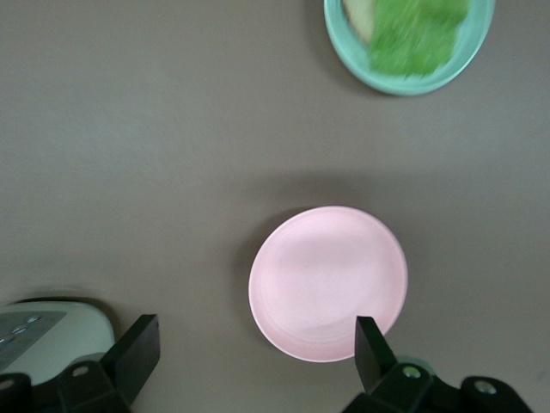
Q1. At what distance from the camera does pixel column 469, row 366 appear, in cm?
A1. 48 cm

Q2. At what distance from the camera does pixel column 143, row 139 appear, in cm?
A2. 38 cm

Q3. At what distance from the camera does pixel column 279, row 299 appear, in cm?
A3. 42 cm

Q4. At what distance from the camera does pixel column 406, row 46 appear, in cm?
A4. 38 cm

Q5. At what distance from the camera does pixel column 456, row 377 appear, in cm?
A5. 48 cm

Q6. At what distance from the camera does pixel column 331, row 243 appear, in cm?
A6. 42 cm

